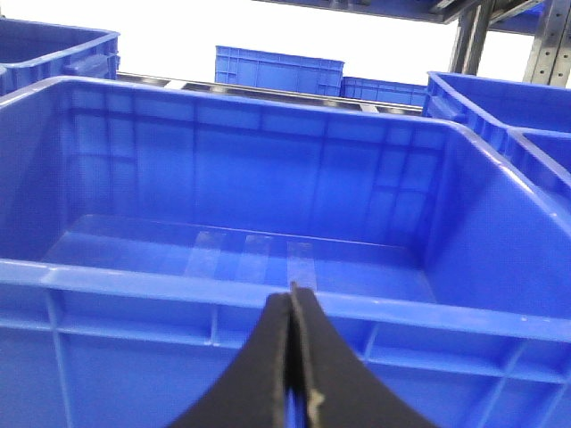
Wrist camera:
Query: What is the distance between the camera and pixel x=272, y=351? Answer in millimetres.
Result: 83
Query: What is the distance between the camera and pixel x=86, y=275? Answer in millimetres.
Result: 185
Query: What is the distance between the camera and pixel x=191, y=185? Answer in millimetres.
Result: 500
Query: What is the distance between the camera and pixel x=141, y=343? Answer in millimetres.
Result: 201
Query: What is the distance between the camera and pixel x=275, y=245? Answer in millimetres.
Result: 507
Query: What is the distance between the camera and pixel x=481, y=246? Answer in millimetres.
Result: 377
